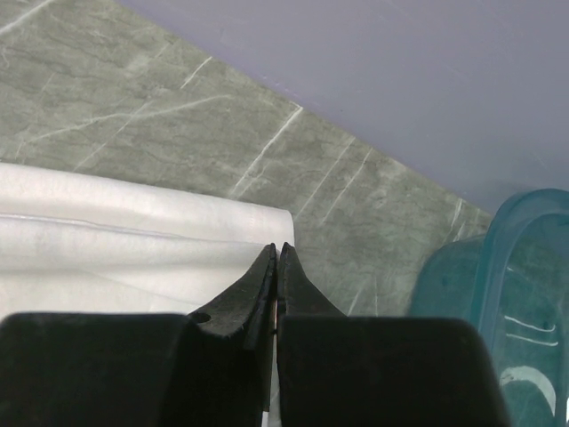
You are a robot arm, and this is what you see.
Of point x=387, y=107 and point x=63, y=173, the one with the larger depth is point x=387, y=107.
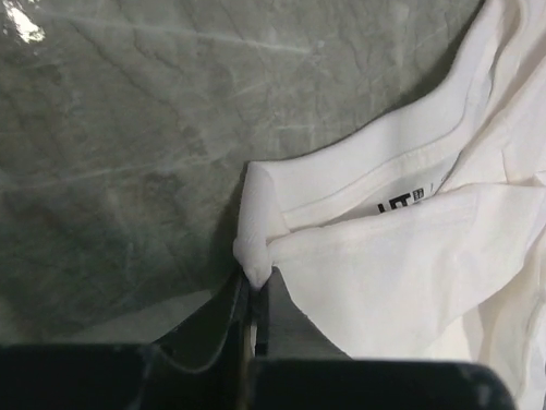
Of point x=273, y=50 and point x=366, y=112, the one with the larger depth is point x=366, y=112.
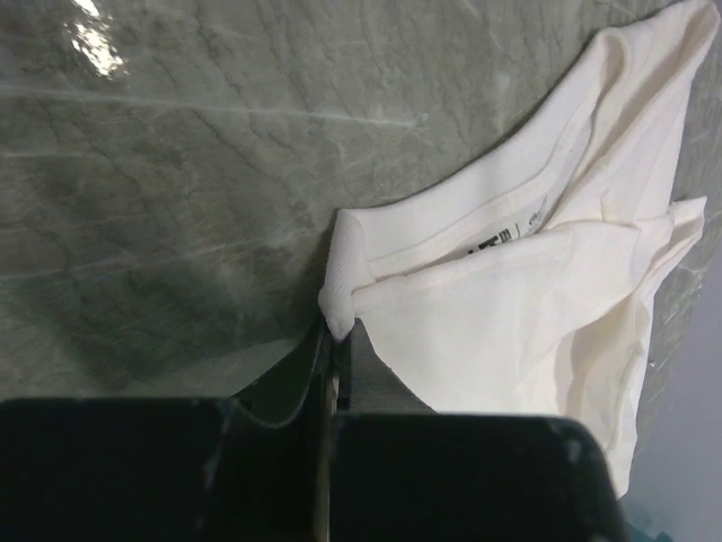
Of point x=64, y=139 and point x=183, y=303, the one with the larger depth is point x=183, y=303.
